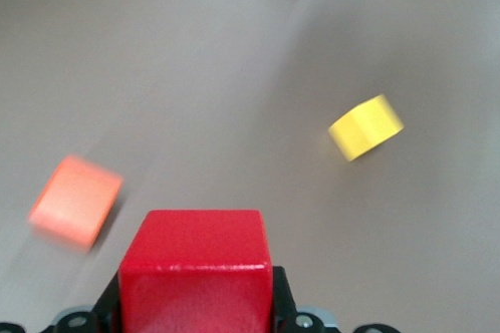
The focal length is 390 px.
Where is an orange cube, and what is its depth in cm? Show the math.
Pixel: (71, 210)
Opposite edges: (47, 187), (106, 216)
Span in the image = √((106 − 47)² + (216 − 187)²) = 66 px
Actual span ≈ 5.1 cm
Depth = focal length × actual span ÷ span in the image = 390 × 5.1 ÷ 66 = 30.1 cm
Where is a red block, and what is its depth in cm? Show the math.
Pixel: (196, 270)
Opposite edges: (120, 293), (271, 293)
Span in the image = 271 − 120 = 151 px
Actual span ≈ 4.6 cm
Depth = focal length × actual span ÷ span in the image = 390 × 4.6 ÷ 151 = 11.9 cm
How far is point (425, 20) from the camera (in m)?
0.669
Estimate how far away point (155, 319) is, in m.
0.119
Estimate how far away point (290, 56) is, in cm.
51.4
